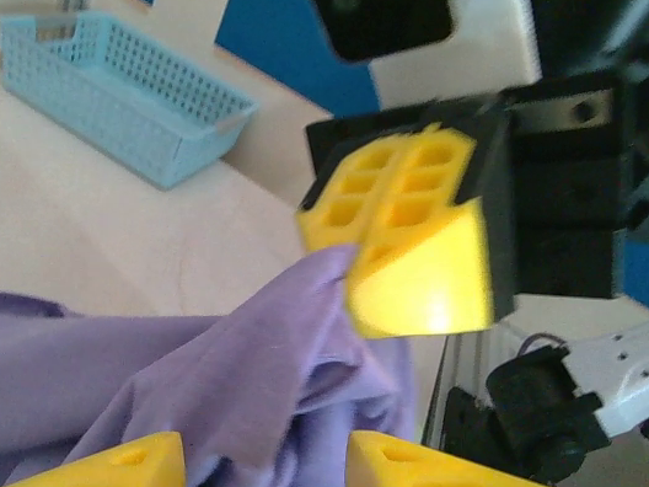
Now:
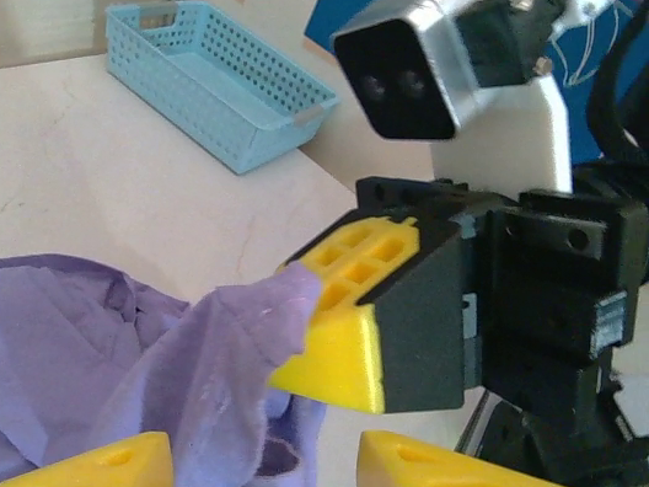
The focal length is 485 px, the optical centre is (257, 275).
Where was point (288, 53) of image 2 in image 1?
[199, 63]
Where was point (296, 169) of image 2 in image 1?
[221, 179]
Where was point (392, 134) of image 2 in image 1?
moved
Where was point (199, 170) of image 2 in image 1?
[122, 187]
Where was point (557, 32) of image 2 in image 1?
moved
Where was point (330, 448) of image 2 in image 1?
hidden
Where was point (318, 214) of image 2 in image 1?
[251, 223]
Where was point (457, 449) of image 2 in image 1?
[423, 442]
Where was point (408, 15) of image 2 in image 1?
out of view
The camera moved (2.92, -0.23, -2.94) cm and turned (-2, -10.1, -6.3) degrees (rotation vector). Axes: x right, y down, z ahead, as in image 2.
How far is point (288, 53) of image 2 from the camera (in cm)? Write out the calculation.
Same point in image 1: (199, 63)
Lens distortion: small
Without the rotation = (199, 63) rotated by (2, 10.1, 6.3) degrees = (309, 42)
Parallax in x = 309 - 288 = 21 px
Pixels from centre = 309 - 257 = 52 px
Depth = (focal length * move right - pixels from centre * move ahead) / parallax = (485 * 2.92 - 52 * (-2.94)) / 21 = (1416.2 - (-152.88)) / 21 = 1569.08 / 21 = 74.7 cm
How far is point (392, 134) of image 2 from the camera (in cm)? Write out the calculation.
Same point in image 1: it moved, so can't triangulate
Depth ≈ 16.4 cm
